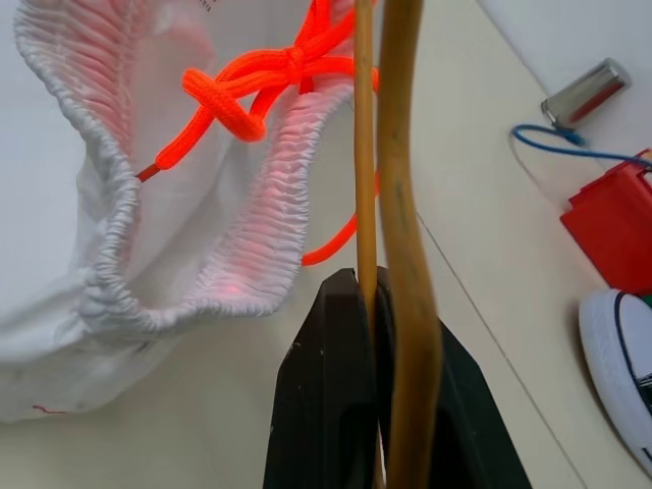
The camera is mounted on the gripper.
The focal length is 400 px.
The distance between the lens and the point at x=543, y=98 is 50.7 cm.
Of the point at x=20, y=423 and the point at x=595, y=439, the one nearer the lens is the point at x=20, y=423.
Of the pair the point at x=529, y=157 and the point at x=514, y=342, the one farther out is the point at x=529, y=157.
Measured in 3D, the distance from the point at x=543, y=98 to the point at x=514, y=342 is 37.5 cm.
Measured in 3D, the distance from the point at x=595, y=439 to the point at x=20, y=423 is 33.0 cm.
